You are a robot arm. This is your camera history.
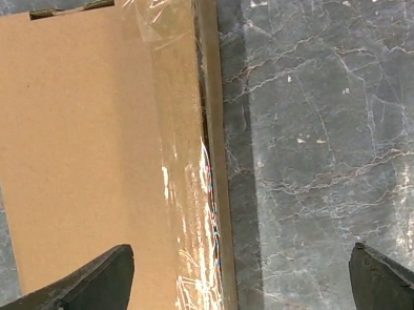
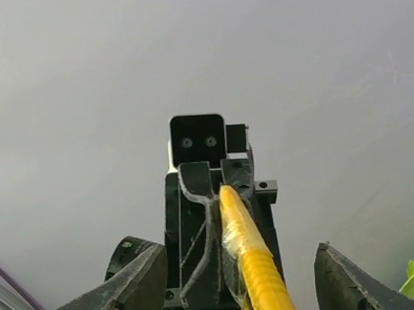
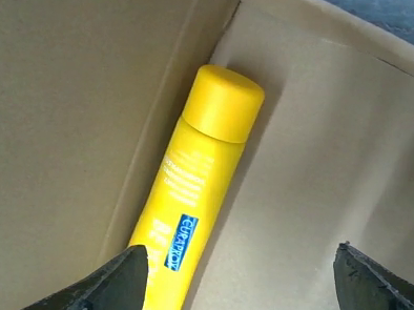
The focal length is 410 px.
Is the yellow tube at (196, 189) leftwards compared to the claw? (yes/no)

yes

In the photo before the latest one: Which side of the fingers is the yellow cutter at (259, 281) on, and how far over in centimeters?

Close to 0.5 cm to the right.

